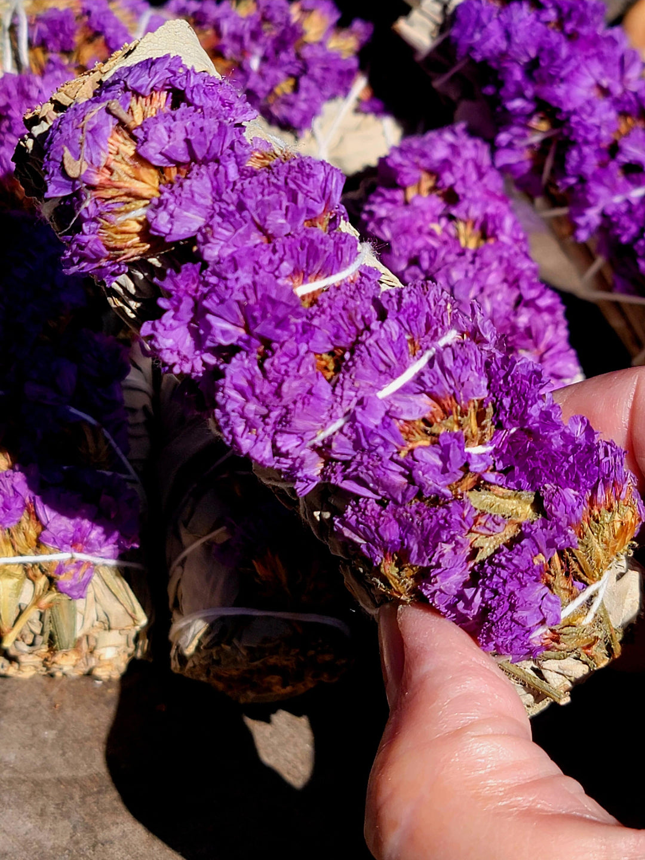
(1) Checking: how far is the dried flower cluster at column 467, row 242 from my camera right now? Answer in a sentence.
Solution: It's about 230 mm away.
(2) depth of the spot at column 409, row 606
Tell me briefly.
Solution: 164 mm, roughly.
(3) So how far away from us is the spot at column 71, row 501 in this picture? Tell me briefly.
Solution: 194 mm from the camera.
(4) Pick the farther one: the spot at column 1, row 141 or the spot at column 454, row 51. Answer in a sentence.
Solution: The more distant is the spot at column 454, row 51.
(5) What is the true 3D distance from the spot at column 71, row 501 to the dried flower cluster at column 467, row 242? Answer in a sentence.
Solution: I'd say 94 mm.
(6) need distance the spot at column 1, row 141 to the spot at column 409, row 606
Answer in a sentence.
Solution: I get 111 mm.
